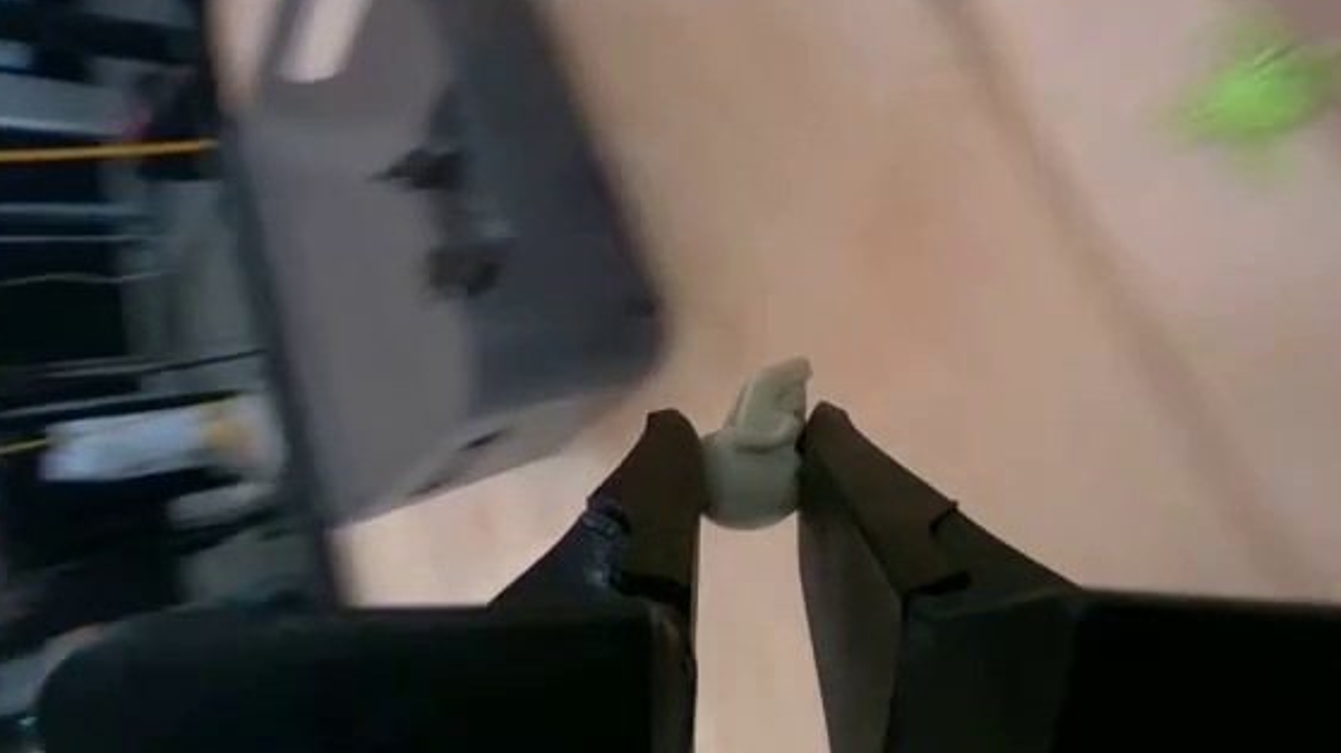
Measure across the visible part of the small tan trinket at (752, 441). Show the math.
True size ≈ 1.1 cm
Endpoints: (704, 436), (794, 446)
Apparent size = √((794 - 704)² + (446 - 436)²) = 91 px
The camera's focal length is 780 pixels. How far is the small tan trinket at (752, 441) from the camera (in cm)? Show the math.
Distance from the camera = focal length × true size / apparent size = 780 × 1.1 / 91 = 9.4 cm
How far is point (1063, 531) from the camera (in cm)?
17.2
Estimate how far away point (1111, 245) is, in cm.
16.0
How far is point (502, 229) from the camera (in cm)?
24.0
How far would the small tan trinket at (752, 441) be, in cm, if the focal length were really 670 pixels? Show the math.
Distance from the camera = focal length × true size / apparent size = 670 × 1.1 / 91 = 8.1 cm
